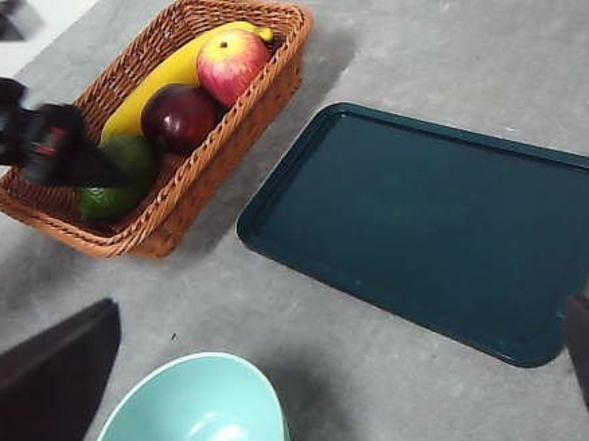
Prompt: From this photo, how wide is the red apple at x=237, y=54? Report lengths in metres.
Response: About 0.067 m across.

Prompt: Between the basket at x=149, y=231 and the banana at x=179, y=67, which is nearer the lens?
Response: The basket sits closer.

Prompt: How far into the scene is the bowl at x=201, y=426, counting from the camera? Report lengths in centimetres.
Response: The bowl at x=201, y=426 sits about 39.1 cm away.

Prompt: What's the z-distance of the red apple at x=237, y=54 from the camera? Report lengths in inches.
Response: Approximately 21.2 in.

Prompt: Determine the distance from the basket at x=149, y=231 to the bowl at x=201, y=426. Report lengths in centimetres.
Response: That's roughly 14.3 cm.

